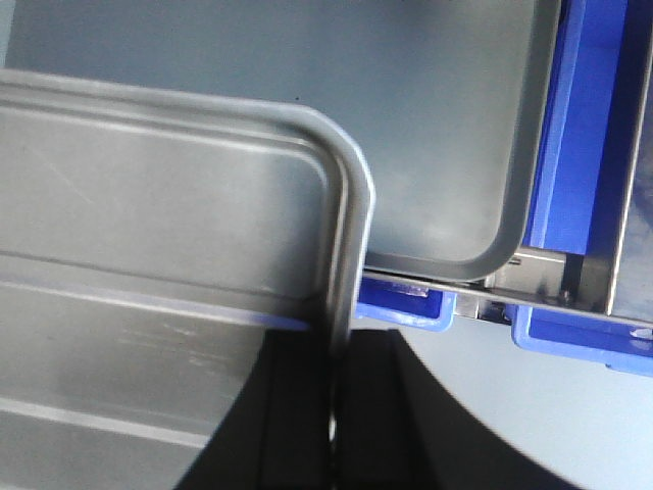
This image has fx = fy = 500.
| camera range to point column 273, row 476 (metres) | 0.068 |
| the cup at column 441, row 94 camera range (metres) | No cup in view |
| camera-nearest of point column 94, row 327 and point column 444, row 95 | point column 94, row 327 |
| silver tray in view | Yes |
